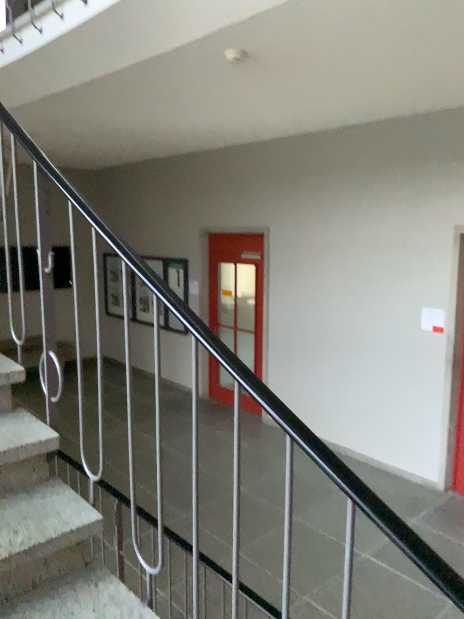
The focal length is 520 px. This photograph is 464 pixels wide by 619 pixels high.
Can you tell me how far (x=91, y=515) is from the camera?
5.12 ft

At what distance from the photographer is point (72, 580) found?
1.50m

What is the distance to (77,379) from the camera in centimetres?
171

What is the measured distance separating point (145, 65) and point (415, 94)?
6.66ft

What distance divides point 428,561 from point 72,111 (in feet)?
14.2

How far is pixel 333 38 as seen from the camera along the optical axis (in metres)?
2.76

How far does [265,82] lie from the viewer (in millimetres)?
3512

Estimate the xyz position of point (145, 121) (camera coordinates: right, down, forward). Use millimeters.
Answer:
(-781, -1651, 4691)

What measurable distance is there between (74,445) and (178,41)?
218 centimetres

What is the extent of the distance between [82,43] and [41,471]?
8.43 ft

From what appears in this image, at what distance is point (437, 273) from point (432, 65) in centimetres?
198

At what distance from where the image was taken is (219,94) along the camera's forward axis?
3.80m

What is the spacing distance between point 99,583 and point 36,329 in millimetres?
929

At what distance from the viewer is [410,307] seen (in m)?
4.85

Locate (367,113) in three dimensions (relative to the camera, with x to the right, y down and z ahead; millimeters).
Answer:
(1217, -1687, 4609)

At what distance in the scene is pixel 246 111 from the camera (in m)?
4.39

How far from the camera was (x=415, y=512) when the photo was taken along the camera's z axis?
15.4 feet

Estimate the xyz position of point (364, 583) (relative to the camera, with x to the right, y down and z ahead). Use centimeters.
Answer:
(91, 191, 352)
